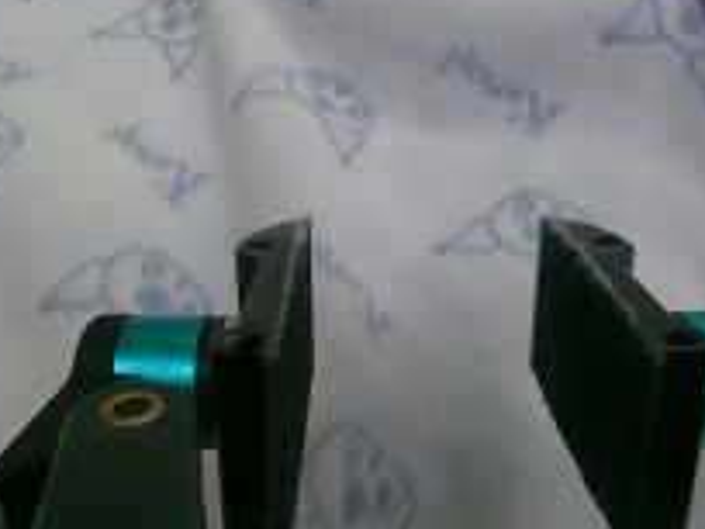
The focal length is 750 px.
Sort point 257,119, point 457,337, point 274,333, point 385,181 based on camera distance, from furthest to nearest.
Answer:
point 257,119
point 385,181
point 457,337
point 274,333

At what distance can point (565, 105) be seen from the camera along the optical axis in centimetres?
15.2

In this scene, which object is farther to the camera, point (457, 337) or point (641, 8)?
point (641, 8)

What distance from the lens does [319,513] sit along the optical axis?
105 mm

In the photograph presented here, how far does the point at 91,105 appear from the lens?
6.51 inches

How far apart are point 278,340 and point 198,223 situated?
0.072m

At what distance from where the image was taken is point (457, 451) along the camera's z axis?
0.325ft

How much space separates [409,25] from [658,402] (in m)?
0.109

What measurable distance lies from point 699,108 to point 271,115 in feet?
0.278

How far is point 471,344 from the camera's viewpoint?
0.106m

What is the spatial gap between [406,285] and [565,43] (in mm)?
74

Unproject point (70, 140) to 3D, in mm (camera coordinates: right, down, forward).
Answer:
(-60, -27, 159)

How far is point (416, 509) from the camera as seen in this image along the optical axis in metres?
0.113

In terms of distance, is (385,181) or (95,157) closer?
(385,181)

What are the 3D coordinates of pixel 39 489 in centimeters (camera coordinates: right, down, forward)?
(-2.9, 2.1, 6.9)

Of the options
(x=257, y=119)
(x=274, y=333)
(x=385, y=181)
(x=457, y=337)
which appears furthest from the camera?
(x=257, y=119)

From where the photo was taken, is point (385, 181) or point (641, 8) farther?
point (641, 8)

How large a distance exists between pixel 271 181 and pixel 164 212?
0.92 inches

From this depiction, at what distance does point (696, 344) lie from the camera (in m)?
0.070

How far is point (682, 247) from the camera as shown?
134 millimetres

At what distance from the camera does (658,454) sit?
71 millimetres

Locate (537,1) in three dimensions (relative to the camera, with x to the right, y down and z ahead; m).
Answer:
(0.039, -0.056, 0.159)

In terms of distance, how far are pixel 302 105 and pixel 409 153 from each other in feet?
0.091
